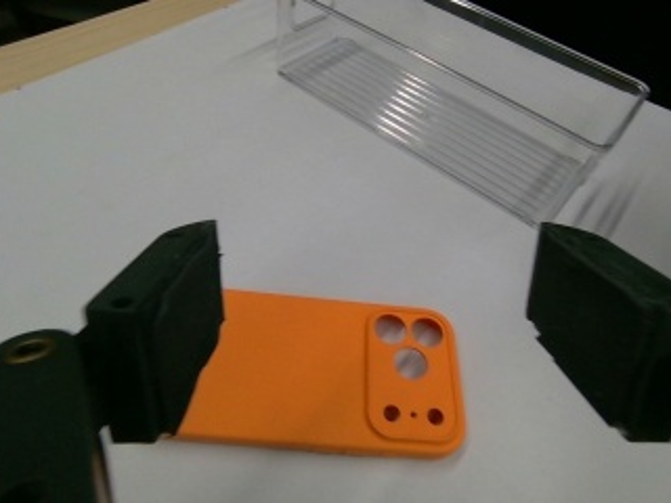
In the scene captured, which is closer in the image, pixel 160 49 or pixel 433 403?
pixel 433 403

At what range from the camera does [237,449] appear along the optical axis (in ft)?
0.665

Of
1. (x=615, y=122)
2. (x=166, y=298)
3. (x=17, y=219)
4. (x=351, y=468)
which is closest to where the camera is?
(x=166, y=298)

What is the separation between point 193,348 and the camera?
0.287ft

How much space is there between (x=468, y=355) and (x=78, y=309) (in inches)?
8.08

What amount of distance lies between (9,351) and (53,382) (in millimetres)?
13

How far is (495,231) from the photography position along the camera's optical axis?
30.2cm

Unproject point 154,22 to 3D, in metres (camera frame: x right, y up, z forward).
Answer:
(-0.179, 0.227, 0.452)

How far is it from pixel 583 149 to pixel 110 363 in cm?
26.8

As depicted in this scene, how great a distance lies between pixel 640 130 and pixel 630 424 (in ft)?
1.368

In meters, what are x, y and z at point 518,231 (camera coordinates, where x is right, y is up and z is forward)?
(0.124, 0.013, 0.305)

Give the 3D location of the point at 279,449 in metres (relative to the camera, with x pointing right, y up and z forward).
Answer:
(-0.025, -0.089, 0.204)

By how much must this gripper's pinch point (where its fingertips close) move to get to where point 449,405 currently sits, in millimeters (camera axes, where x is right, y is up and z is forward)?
(41, -70, 100)

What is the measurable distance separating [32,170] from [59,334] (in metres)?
0.270

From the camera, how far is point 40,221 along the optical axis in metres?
0.268

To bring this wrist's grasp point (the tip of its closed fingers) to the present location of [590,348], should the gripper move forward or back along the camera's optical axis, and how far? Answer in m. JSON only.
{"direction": "back", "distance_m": 0.029}

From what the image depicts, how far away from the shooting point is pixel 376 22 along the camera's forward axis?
42.0 centimetres

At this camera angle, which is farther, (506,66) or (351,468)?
(506,66)

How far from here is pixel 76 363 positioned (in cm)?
6.7

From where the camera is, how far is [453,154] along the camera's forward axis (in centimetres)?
34.5

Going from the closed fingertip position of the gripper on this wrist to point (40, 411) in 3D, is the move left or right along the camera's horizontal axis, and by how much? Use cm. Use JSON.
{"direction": "left", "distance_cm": 5.0}

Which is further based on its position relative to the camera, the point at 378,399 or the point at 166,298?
the point at 378,399

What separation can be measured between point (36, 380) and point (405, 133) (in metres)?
0.325

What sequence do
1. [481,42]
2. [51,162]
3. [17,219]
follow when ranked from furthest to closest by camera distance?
[481,42] → [51,162] → [17,219]

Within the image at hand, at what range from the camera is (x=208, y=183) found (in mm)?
302

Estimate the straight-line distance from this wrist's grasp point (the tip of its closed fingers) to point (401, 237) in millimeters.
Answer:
181

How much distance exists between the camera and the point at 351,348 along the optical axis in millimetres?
226
